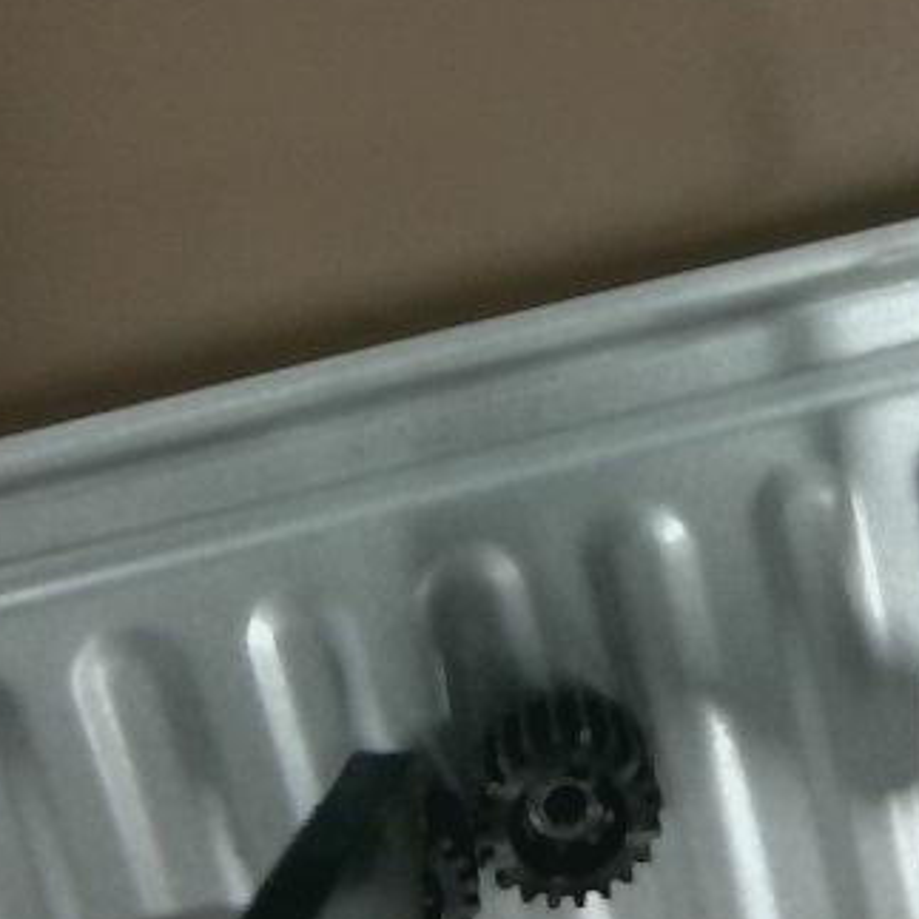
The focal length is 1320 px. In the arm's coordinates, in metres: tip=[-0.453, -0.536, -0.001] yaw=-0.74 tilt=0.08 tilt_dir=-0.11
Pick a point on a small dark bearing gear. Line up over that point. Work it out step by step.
Small dark bearing gear: pixel (570, 820)
Spot straight below the gripper: (695, 797)
Gap right in the picture ≈ -0.016 m
Gap up in the picture ≈ 0.001 m
Picture right, in the arm's axes = (cos(yaw), sin(yaw)) = (cos(-0.74), sin(-0.74)) = (0.738, -0.674)
Picture up, in the arm's axes = (-sin(yaw), cos(yaw)) = (0.674, 0.738)
Move = gap right × picture right + gap up × picture up = -0.016 × (0.738, -0.674) + 0.001 × (0.674, 0.738) = (-0.011, 0.012) m
New position = tip + move = (-0.453, -0.536) + (-0.011, 0.012) = (-0.464, -0.524) m
Distance to move = √((-0.011)² + 0.012²) = 0.016 m
Already lined up (within 0.02 m)? 0.016 < 0.02, so yes
